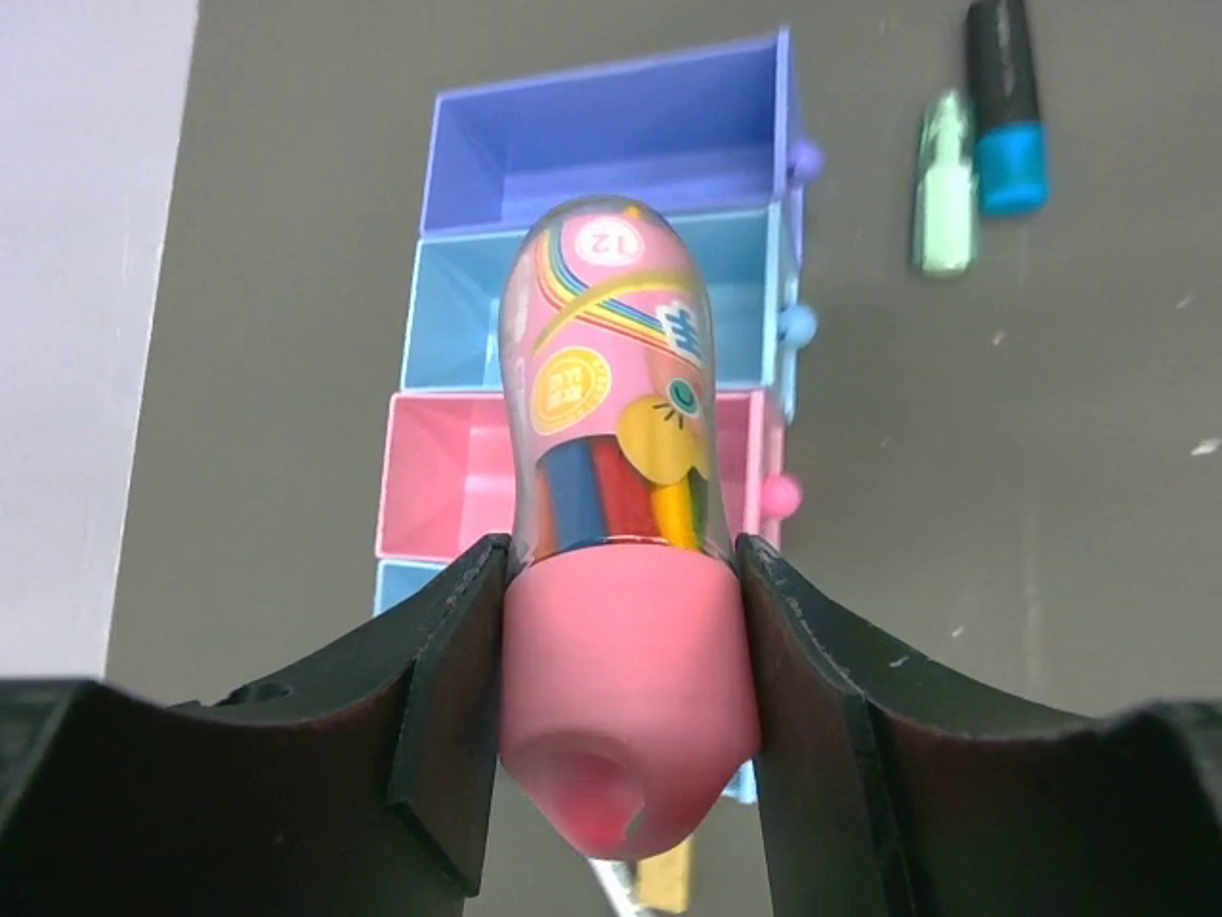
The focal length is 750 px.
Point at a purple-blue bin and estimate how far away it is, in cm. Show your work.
Position in the image: (684, 132)
Edge pixels: (434, 123), (811, 144)
Apparent size = sqrt((811 - 434)^2 + (144 - 123)^2) = 378 px
Physical size: about 17.6 cm
Distance = focal length * physical size / apparent size = 750 * 17.6 / 378 = 34.9 cm
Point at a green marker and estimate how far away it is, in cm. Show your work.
Position in the image: (944, 234)
Edge pixels: (919, 183), (974, 183)
Apparent size = 974 - 919 = 55 px
Physical size: about 2.4 cm
Distance = focal length * physical size / apparent size = 750 * 2.4 / 55 = 32.7 cm
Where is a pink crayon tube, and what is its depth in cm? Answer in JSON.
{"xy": [631, 721], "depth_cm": 10.4}
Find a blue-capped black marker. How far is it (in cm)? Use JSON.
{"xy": [1012, 157], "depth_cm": 32.4}
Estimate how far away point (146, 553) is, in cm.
46.4
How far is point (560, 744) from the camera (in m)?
0.11
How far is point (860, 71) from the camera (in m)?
0.37
